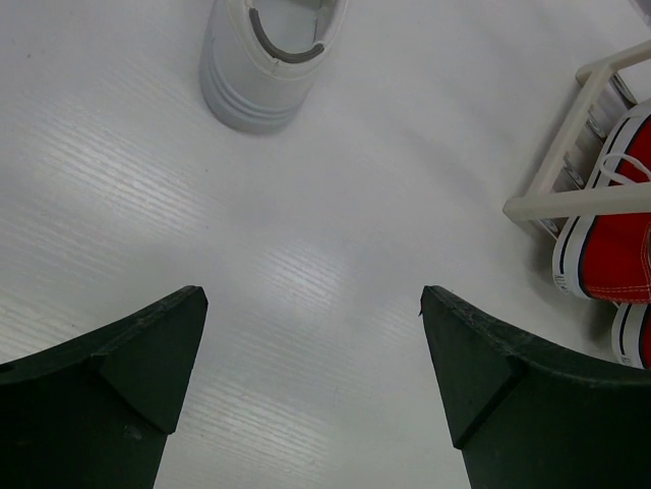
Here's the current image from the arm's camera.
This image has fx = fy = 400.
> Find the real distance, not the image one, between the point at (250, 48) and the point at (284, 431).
25.3 centimeters
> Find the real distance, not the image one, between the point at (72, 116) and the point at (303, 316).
19.5 centimeters
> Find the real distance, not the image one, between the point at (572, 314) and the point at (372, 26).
34.2 centimeters
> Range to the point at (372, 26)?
31.2 centimeters
